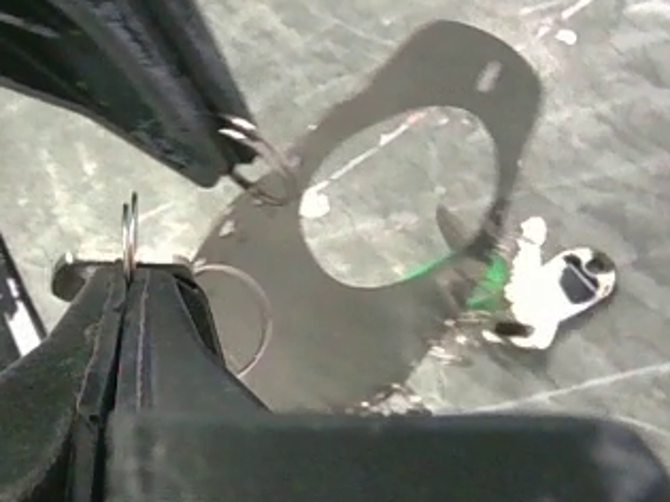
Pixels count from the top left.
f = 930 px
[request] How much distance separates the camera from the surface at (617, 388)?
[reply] Looks like 0.343 meters.
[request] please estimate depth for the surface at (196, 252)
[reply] Roughly 0.399 meters.
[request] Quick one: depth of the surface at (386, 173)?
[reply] That's 0.393 meters.
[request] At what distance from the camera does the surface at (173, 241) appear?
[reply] That's 0.405 meters.
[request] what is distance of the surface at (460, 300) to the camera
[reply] 0.365 meters or so.
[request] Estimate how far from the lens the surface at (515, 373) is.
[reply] About 0.352 meters.
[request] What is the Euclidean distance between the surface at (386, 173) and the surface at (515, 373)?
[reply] That's roughly 0.096 meters.
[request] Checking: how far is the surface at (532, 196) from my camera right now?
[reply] Depth: 0.375 meters.
